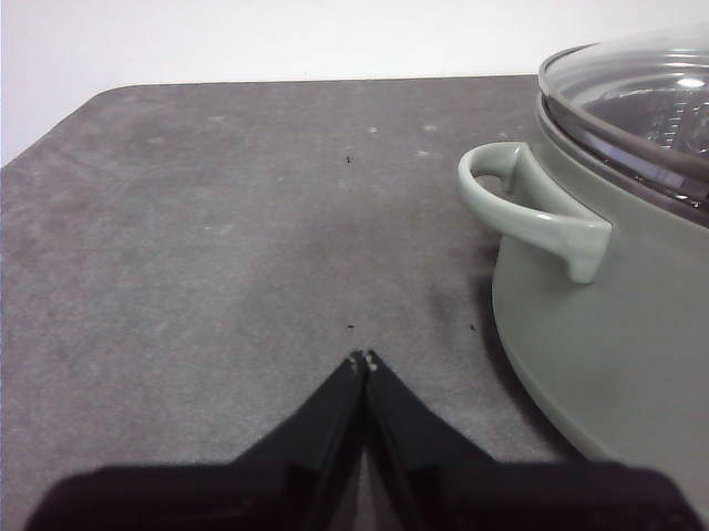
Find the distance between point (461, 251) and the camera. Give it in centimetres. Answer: Estimated at 36.5 cm.
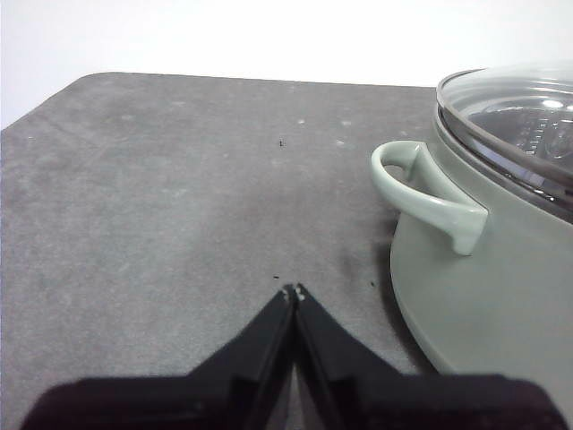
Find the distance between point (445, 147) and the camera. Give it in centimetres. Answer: Estimated at 20.5 cm.
